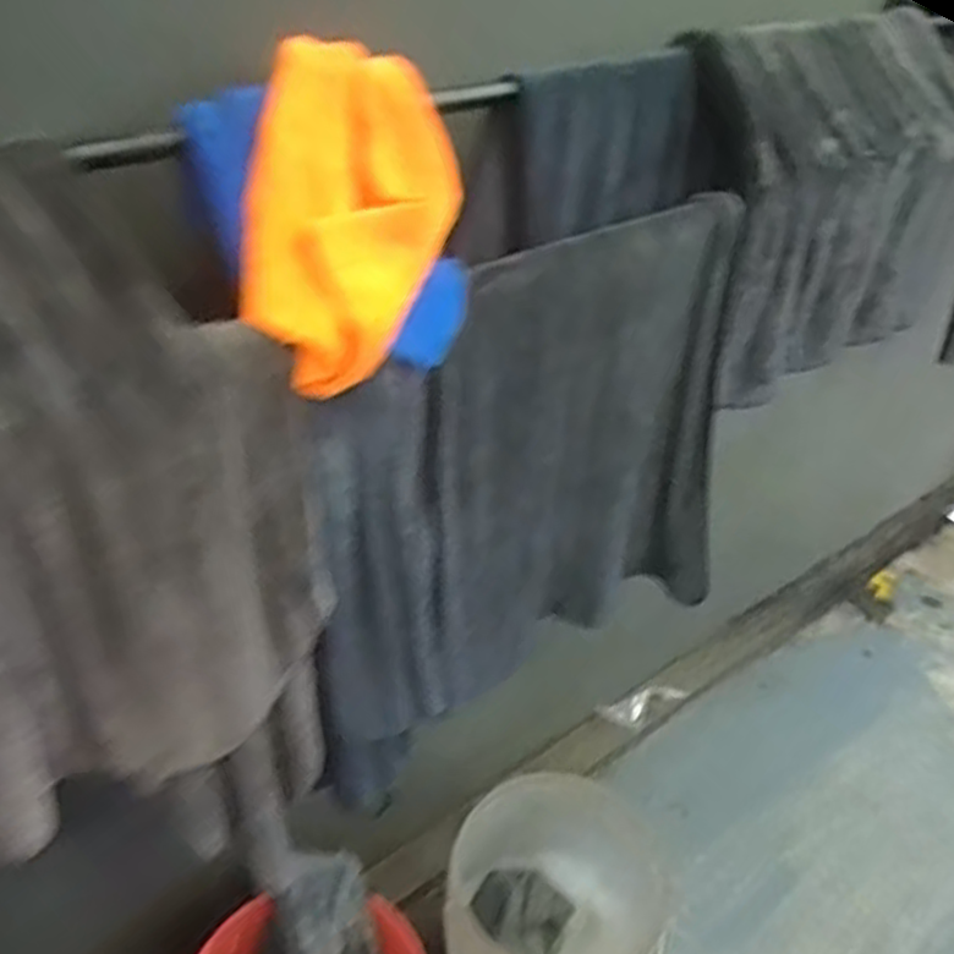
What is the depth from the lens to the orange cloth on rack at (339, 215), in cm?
63.4
